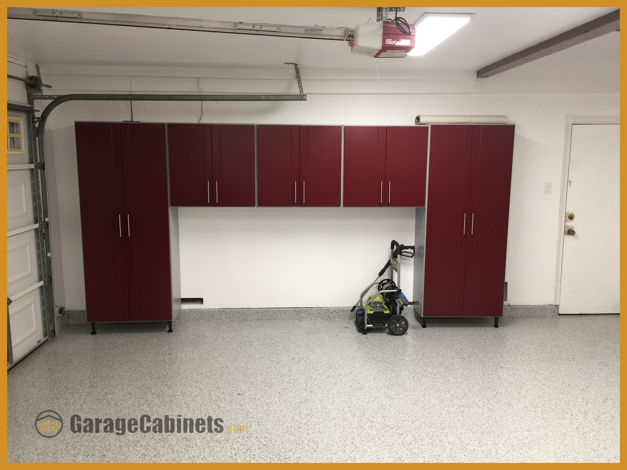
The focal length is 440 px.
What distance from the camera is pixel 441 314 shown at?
4684 millimetres

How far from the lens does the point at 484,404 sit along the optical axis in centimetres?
326

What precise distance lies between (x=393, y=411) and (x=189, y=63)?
3681mm

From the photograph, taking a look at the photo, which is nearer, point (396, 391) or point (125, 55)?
point (396, 391)

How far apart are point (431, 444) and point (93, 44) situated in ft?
13.2

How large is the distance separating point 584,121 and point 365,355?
351 cm

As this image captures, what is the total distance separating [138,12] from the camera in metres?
2.89

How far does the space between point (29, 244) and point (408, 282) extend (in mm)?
3942

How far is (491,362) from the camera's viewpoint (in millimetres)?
3945

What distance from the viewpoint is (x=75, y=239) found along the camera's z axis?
4.74 meters

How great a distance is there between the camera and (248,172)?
14.6 feet

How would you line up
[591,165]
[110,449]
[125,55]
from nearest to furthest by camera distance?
[110,449], [125,55], [591,165]

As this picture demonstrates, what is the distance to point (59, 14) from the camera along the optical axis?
259 centimetres

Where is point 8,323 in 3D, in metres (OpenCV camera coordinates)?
(-2.63, 0.76, 3.79)

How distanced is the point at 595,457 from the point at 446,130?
9.89 ft

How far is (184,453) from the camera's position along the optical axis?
106 inches

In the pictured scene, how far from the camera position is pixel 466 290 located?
4652 mm

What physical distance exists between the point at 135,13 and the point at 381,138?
2.49 meters

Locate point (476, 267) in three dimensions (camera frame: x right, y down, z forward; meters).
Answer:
(1.71, 0.34, 4.63)

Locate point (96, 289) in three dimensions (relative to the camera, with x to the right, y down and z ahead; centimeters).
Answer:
(-222, 56, 449)

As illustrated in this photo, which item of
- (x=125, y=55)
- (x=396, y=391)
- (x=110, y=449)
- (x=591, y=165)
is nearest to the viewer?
(x=110, y=449)

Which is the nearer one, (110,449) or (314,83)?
(110,449)
